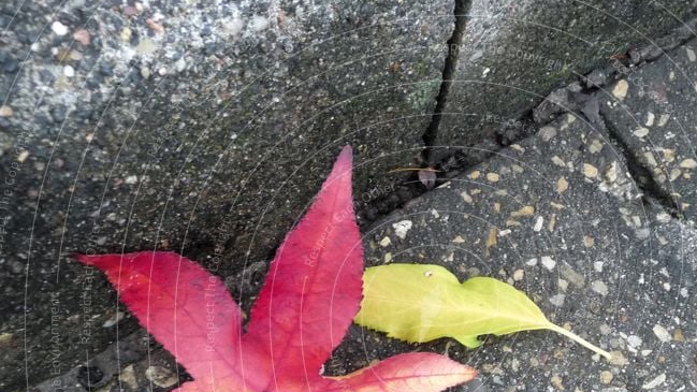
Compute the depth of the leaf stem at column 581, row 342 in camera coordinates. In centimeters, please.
44.5 cm

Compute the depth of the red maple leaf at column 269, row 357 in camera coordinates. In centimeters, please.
40.6 cm

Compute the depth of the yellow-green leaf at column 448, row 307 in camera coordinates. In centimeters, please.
42.8 cm

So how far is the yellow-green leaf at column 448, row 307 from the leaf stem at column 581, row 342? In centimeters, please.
4.8 cm

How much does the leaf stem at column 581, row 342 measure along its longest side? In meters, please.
0.022 m

